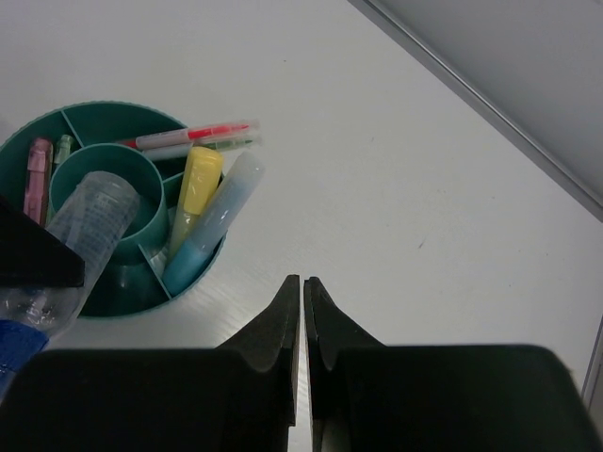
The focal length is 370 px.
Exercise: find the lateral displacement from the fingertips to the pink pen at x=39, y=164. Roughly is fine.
The horizontal offset in the image from the tool tip to the pink pen at x=39, y=164 is 7 in left.
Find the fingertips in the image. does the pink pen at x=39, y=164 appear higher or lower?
In the image, the pink pen at x=39, y=164 appears higher than the fingertips.
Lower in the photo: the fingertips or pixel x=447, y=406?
In the photo, pixel x=447, y=406 appears lower than the fingertips.
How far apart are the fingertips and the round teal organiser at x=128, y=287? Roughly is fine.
From the fingertips, the distance to the round teal organiser at x=128, y=287 comes to 8 in.
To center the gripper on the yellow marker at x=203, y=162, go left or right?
Relative to the end effector, the yellow marker at x=203, y=162 falls on the left.
